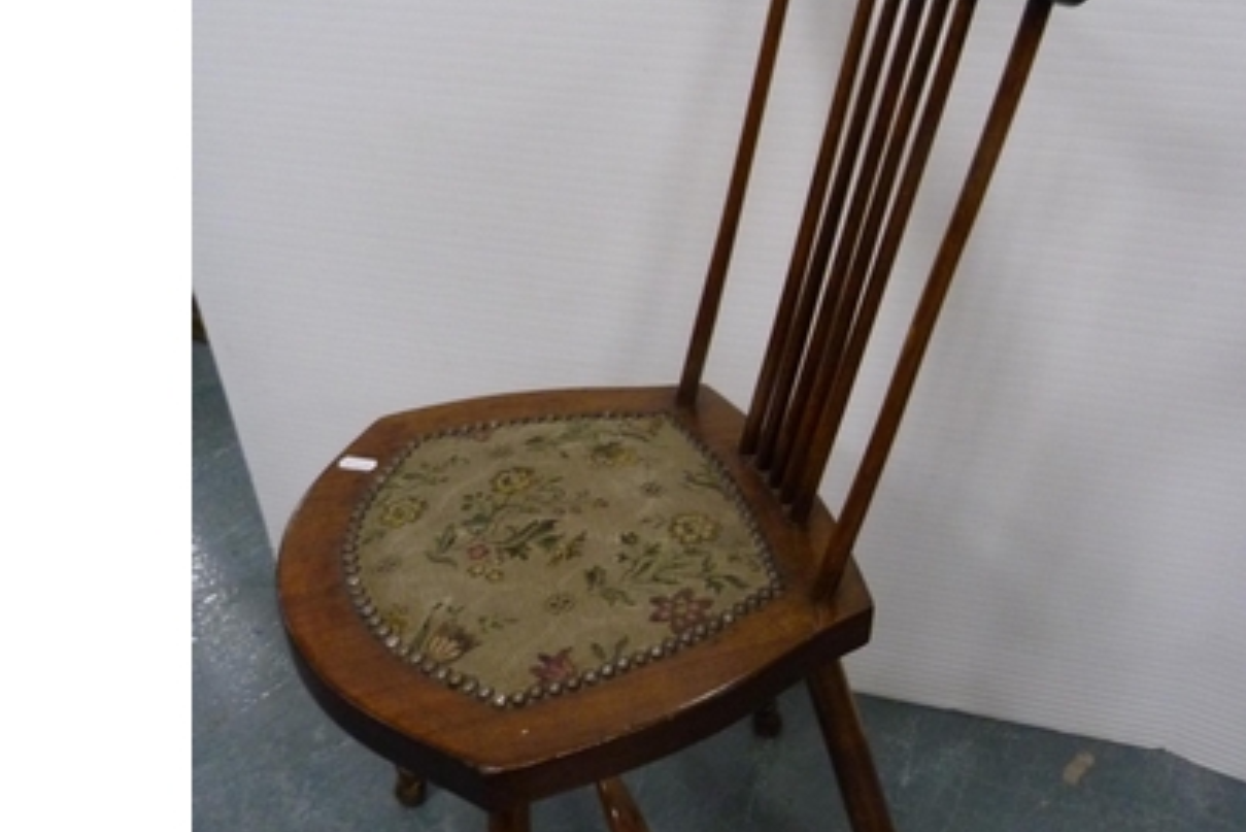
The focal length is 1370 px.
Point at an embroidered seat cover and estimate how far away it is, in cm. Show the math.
Pixel: (554, 552)
Edge pixels: (347, 570), (759, 533)
Apparent size = sqrt((759 - 347)^2 + (570 - 533)^2) = 414 px
Actual size: about 29.9 cm
Distance from the camera = focal length * actual size / apparent size = 1370 * 29.9 / 414 = 98.9 cm
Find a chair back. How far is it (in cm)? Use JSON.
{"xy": [882, 128], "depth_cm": 95.9}
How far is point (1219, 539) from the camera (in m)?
1.295
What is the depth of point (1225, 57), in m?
1.044
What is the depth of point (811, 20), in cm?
110.2
